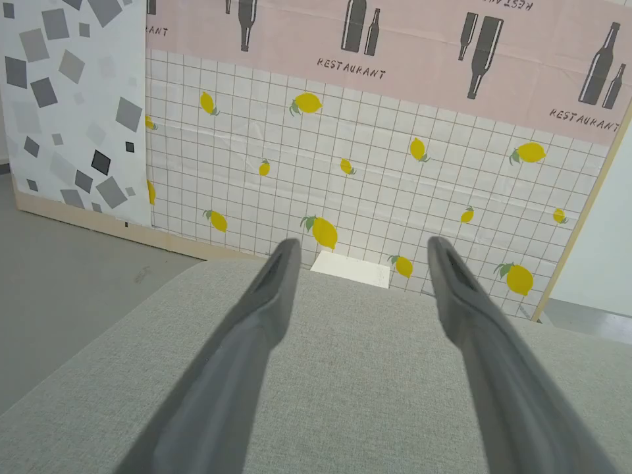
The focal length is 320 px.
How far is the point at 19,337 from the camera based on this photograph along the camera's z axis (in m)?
0.76

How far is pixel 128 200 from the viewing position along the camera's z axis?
3.578ft

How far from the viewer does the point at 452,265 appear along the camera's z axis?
0.307 ft

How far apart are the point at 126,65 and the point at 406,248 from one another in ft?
3.06

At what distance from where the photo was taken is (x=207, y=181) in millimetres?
997

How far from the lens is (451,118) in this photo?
765 millimetres

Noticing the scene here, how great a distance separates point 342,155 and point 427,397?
692 mm

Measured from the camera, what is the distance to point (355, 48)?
2.496 feet

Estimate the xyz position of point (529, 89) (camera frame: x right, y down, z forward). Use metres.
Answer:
(0.502, -0.351, 0.698)

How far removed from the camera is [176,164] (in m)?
1.00

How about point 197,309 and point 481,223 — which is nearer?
point 197,309

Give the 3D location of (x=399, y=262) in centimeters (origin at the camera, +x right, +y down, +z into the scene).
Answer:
(24.7, 7.3, 94.3)

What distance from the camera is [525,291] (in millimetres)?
876

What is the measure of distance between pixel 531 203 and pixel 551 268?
7.91 inches

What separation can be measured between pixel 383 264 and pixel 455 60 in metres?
0.57

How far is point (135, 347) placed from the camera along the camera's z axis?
0.31 meters

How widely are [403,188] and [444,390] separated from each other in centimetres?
64.5

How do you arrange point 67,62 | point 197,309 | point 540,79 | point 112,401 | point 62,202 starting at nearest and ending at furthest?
point 112,401, point 197,309, point 540,79, point 67,62, point 62,202

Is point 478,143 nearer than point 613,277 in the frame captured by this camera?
Yes

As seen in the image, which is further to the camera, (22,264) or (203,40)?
(22,264)

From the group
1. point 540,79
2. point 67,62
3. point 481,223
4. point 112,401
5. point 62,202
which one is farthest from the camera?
point 62,202

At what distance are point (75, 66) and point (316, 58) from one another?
712 millimetres

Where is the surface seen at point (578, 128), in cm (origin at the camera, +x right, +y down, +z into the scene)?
(62.8, -26.1, 69.8)
